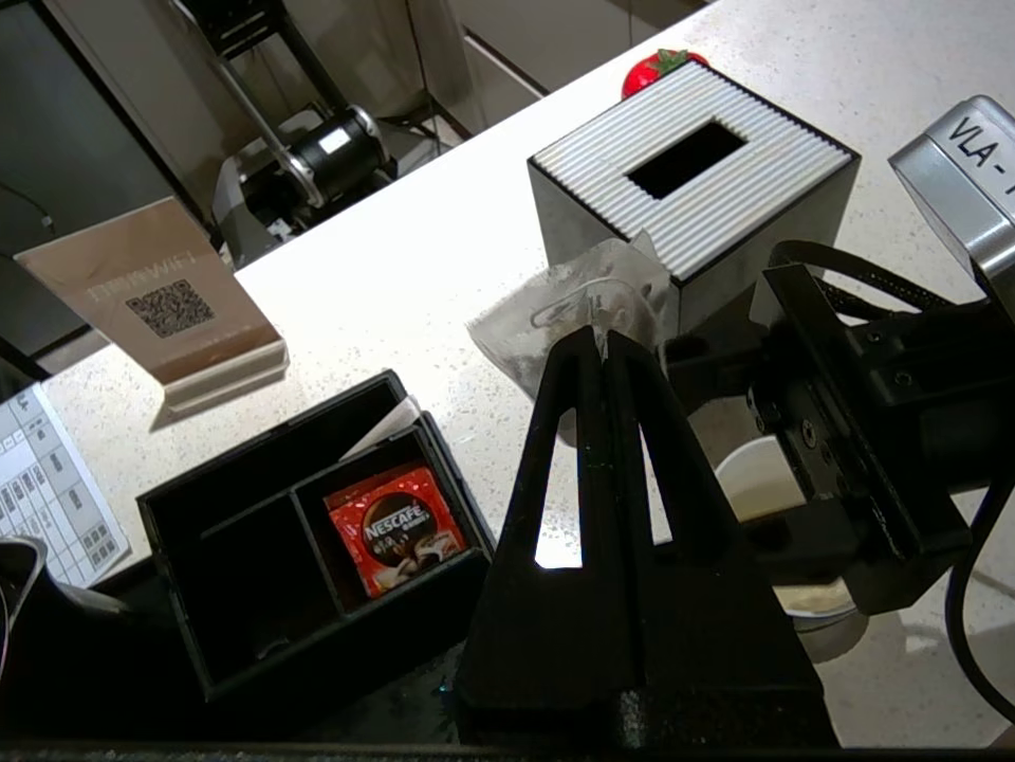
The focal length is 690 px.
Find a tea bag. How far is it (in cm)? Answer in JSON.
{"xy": [571, 305], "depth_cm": 14.0}
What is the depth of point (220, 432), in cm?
51.6
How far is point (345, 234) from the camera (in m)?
0.601
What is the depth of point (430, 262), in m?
0.572
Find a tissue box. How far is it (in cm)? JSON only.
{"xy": [695, 159], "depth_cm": 40.6}
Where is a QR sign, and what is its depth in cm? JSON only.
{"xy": [171, 308], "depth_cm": 48.4}
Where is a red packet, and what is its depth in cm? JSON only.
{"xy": [398, 530], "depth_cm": 40.7}
